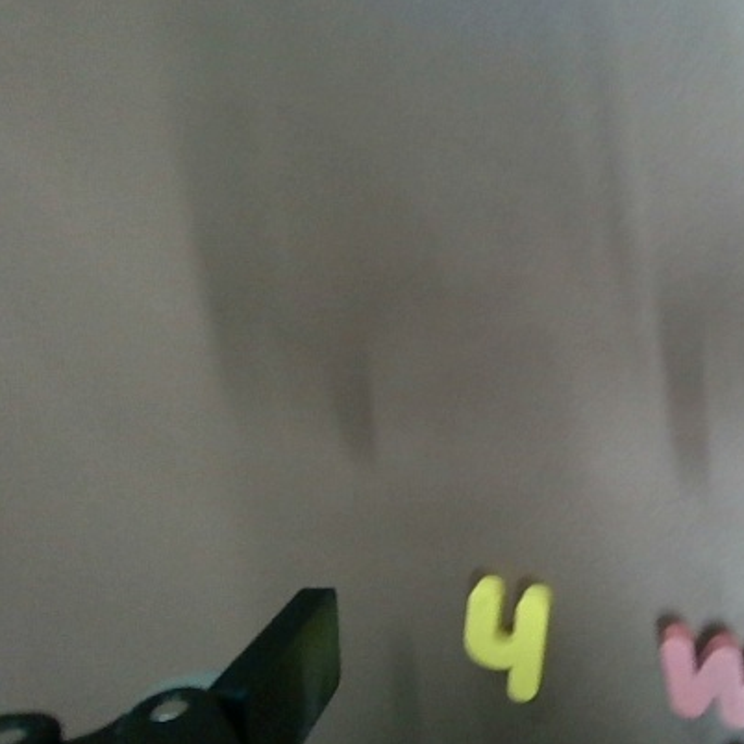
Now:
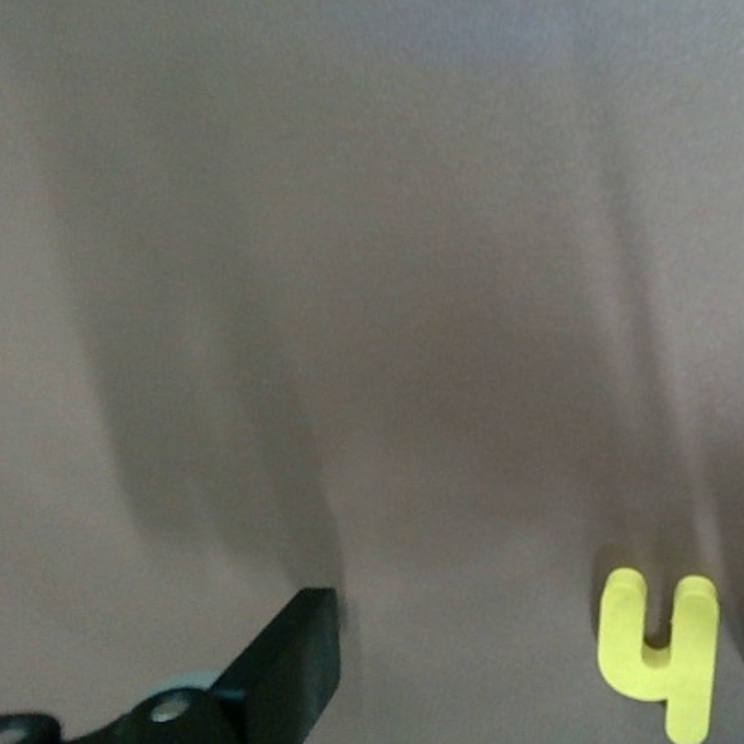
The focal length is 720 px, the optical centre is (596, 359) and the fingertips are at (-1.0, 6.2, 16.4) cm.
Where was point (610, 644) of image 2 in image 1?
[473, 629]
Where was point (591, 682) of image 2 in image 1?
[456, 654]
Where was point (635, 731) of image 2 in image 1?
[483, 691]
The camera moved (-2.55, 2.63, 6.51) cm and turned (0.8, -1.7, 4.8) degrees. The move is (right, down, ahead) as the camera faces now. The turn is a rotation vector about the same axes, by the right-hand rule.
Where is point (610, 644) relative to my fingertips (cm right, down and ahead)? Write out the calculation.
Same point in image 1: (473, 629)
Lens distortion: small
Corrected for the turn = (473, 629) rotated by (-0.8, 1.7, -4.8) degrees = (518, 648)
Disparity in x = 518 - 610 = -92 px
Pixels from centre = 518 - 596 = -78 px
Depth = (focal length * move right - pixels from centre * move ahead) / disparity = (720 * (-2.55) - (-78) * 6.51) / (-92) = (-1836 - (-507.78)) / (-92) = -1328.22 / (-92) = 14.4 cm
Right of the camera = (x - centre x) * depth / focal length = (610 - 596) * 14.4 / 720 = 0.3 cm
Down from the camera = (y - centre y) * depth / focal length = (644 - 359) * 14.4 / 720 = 5.7 cm
Offset = (right, down, depth) - fingertips = (0.3, 5.7, 14.4) - (-1.0, 6.2, 16.4) = (1.3, -0.5, -2.0) cm
Between the fingers? yes
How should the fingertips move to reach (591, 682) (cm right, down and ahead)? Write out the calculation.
Same point in image 1: (456, 654)
Lens distortion: small
Corrected for the turn = (456, 654) rotated by (-0.8, 1.7, -4.8) degrees = (503, 674)
Disparity in x = 503 - 591 = -88 px
Pixels from centre = 503 - 596 = -93 px
Depth = (focal length * move right - pixels from centre * move ahead) / disparity = (720 * (-2.55) - (-93) * 6.51) / (-88) = (-1836 - (-605.43)) / (-88) = -1230.57 / (-88) = 14.0 cm
Right of the camera = (x - centre x) * depth / focal length = (591 - 596) * 14.0 / 720 = -0.1 cm
Down from the camera = (y - centre y) * depth / focal length = (682 - 359) * 14.0 / 720 = 6.3 cm
Offset = (right, down, depth) - fingertips = (-0.1, 6.3, 14.0) - (-1.0, 6.2, 16.4) = (0.9, 0.1, -2.4) cm
Between the fingers? yes
